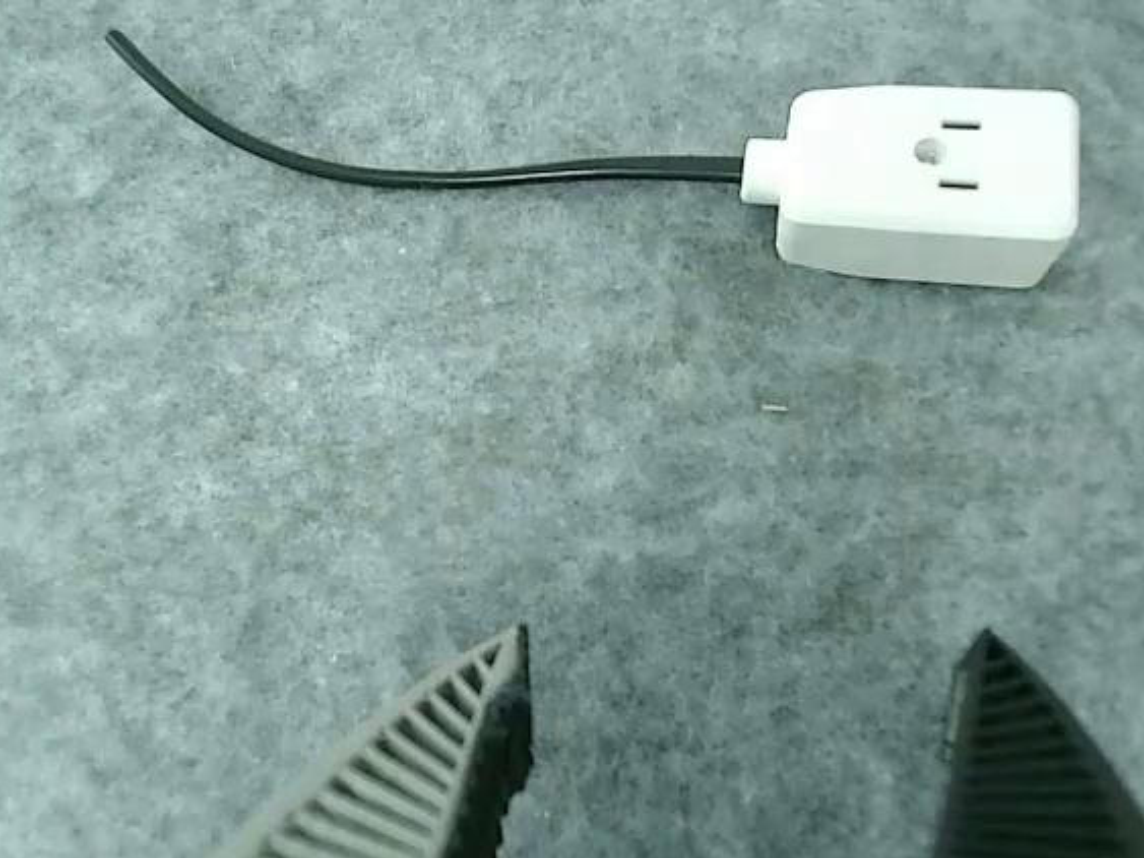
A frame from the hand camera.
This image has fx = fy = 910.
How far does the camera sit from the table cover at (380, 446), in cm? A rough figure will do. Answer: 16
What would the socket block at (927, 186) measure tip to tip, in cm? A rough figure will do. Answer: 6
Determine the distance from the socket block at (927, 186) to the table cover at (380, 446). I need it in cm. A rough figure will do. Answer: 10
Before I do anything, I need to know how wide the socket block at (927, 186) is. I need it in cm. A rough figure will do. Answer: 3
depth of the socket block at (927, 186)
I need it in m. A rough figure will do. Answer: 0.16
